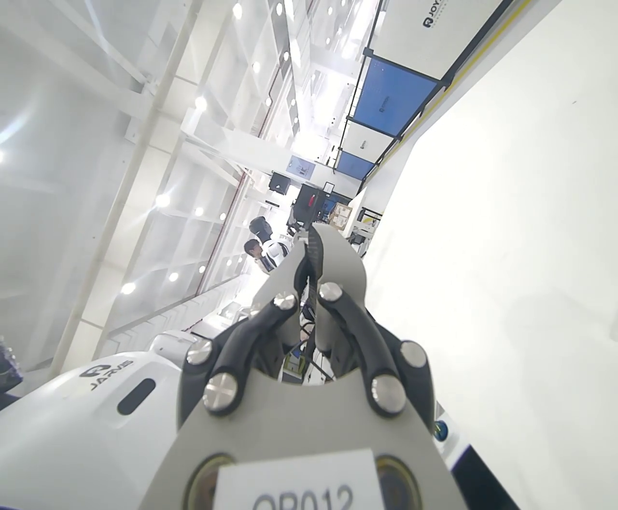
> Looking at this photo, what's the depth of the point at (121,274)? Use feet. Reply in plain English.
13.7 feet.
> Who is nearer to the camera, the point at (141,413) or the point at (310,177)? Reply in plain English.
The point at (141,413) is the nearer one.
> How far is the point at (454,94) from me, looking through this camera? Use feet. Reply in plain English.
I'd say 7.9 feet.
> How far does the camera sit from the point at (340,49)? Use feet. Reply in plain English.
Maybe 19.3 feet.
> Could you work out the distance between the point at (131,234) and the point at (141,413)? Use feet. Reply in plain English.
About 16.6 feet, straight-line.
